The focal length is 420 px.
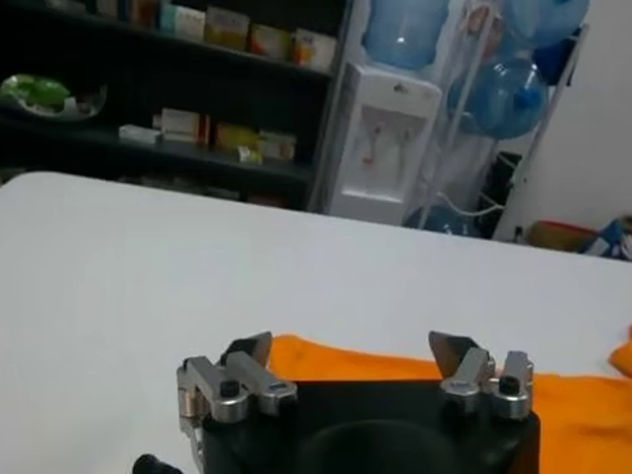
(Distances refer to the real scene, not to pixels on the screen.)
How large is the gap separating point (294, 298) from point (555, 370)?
0.24m

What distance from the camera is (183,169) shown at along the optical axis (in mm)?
1806

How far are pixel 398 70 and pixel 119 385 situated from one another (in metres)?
1.44

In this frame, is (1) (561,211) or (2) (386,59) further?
(1) (561,211)

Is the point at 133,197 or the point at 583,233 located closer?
the point at 133,197

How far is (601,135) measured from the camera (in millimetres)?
1926

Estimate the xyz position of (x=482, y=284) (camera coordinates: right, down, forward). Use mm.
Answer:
(186, 53, 464)

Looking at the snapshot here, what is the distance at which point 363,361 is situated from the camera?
0.31 meters

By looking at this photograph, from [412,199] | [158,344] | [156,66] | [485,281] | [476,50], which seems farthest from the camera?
[412,199]

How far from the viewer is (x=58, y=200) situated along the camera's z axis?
44.0cm

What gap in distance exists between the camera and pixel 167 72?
1.67 meters

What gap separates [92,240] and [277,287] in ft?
0.57

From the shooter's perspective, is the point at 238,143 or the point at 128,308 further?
the point at 238,143

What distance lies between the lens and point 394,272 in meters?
0.45

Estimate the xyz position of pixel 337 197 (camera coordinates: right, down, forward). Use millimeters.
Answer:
(83, -145, 1573)

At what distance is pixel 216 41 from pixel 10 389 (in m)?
1.53

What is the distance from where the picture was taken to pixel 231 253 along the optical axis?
0.42 m

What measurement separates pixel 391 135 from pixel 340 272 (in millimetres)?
1157

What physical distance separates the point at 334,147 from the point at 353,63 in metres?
0.31

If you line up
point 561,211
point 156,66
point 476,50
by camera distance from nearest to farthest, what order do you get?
point 476,50 → point 156,66 → point 561,211

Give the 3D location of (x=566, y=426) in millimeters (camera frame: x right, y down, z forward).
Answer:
(183, 138, 295)

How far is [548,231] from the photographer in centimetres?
207.0

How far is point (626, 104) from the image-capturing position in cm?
186.5
